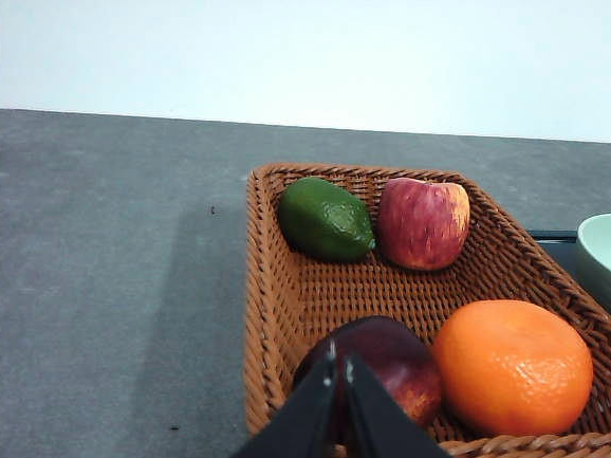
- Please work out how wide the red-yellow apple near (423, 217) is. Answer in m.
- ~0.067 m
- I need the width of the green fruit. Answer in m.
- ~0.056 m
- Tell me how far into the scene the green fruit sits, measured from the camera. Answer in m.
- ~0.349 m
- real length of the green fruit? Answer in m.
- ~0.080 m
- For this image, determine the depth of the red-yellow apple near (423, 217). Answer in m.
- ~0.340 m
